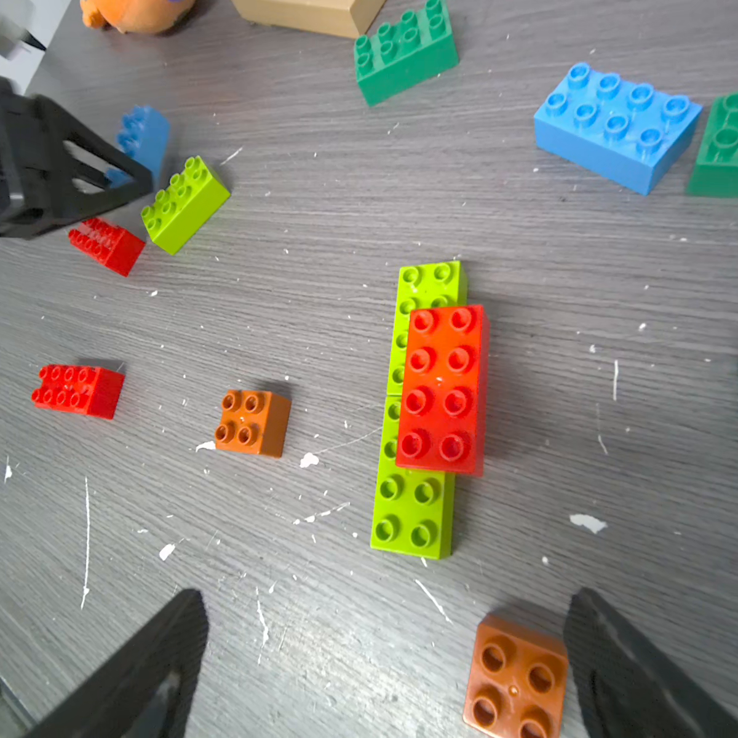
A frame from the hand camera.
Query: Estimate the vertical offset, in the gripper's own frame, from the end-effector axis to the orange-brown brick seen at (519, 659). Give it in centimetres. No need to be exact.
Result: Looks like 6 cm down.
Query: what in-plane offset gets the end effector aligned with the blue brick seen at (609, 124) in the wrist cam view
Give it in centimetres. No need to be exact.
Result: Move 10 cm right and 10 cm up to align with the blue brick seen at (609, 124).
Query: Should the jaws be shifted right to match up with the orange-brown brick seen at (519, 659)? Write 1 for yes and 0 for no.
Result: 1
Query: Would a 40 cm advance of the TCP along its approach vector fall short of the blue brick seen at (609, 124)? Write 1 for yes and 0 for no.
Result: 0
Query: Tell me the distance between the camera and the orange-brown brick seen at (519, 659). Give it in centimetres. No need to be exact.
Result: It's roughly 15 cm from the lens.
